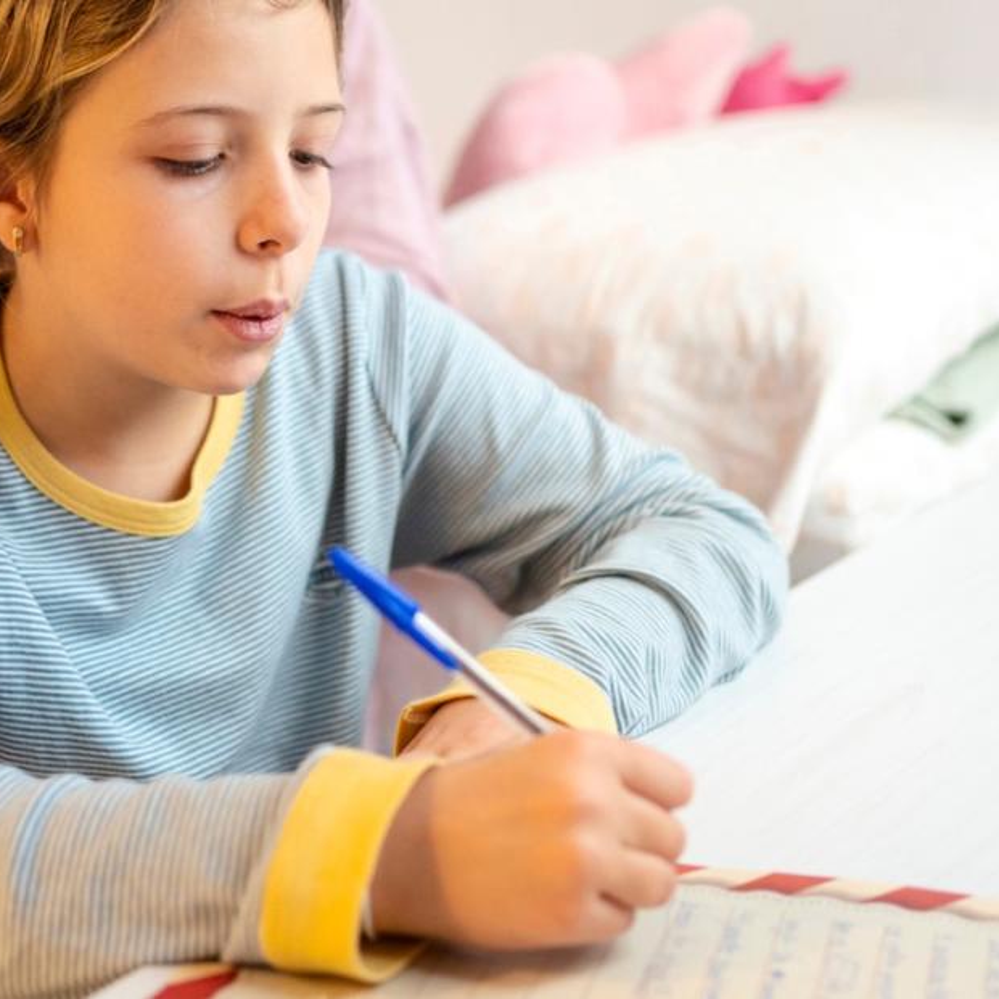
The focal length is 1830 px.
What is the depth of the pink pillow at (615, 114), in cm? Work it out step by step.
Endpoints: (462, 145), (750, 50)
Physical size ≈ 26.7 cm
Apparent size = √((750 - 462)² + (145 - 50)²) = 303 px
Distance from the camera = focal length · physical size / apparent size = 1830 · 26.7 / 303 = 161.3 cm
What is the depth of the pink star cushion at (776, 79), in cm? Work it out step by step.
Endpoints: (724, 95), (847, 79)
Physical size ≈ 11.3 cm
Apparent size = √((847 - 724)² + (95 - 79)²) = 124 px
Distance from the camera = focal length · physical size / apparent size = 1830 · 11.3 / 124 = 166.8 cm
